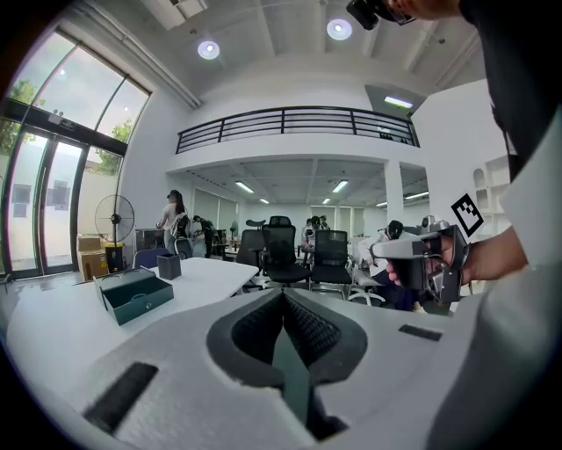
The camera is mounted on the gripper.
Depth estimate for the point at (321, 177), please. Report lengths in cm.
379.5 centimetres from the camera.
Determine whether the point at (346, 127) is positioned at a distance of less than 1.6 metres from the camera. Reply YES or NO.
NO.
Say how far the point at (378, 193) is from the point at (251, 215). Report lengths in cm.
Estimated: 568.1 centimetres.
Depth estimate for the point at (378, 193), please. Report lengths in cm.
I'd say 471.6 centimetres.
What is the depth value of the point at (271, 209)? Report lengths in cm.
Roughly 592.1 centimetres from the viewpoint.
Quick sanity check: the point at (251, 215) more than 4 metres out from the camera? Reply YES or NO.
YES.
